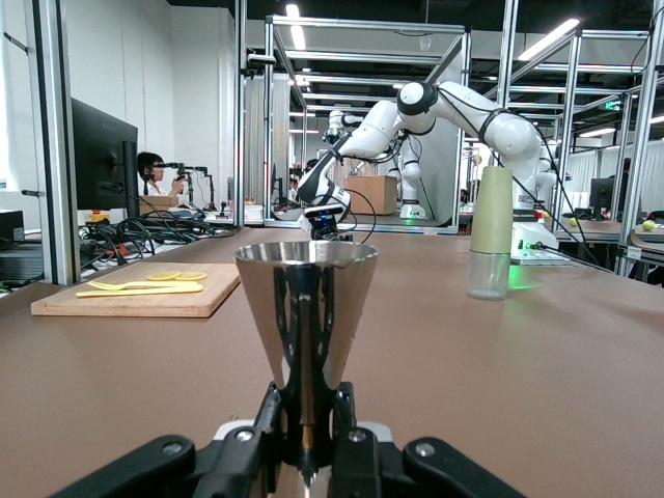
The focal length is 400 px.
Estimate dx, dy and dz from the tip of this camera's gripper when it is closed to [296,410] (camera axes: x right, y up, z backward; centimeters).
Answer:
(-0.2, 1.2, 3.5)

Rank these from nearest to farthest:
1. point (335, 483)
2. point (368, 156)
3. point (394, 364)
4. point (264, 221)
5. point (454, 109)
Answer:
point (335, 483) < point (394, 364) < point (454, 109) < point (368, 156) < point (264, 221)

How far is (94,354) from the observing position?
0.426 m

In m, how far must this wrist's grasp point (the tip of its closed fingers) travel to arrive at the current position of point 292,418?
0.033

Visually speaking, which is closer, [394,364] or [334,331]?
[334,331]

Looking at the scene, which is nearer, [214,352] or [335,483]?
[335,483]

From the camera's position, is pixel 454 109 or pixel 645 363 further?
pixel 454 109

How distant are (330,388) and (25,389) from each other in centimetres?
35.6

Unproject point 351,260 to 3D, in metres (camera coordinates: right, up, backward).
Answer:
(0.004, -0.002, -0.115)

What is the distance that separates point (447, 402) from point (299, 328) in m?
0.283

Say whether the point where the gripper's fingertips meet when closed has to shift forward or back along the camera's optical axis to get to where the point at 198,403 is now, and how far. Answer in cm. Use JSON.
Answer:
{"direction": "forward", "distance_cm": 17.2}

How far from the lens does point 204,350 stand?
448 mm

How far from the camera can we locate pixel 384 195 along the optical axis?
3.498 m

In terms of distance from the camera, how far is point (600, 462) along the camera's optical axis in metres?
0.276

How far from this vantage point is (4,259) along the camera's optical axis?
0.704 metres

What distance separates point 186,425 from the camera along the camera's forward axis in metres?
0.302

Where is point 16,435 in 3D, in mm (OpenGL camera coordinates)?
(-227, -130, -285)

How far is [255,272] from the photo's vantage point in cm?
11.5

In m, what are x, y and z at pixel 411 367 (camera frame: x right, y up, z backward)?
(0.079, -0.119, -0.419)

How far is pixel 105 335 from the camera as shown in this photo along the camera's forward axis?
48.2cm

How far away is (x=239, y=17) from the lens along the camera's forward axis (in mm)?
1756

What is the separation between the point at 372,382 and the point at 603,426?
0.625 ft

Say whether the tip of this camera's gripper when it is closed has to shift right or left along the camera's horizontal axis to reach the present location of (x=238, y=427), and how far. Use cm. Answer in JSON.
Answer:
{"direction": "left", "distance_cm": 1.9}

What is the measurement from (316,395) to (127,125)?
165.1cm

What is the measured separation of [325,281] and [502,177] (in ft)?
2.178

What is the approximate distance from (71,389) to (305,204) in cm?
83.4

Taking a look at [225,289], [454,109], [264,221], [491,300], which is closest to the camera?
[225,289]
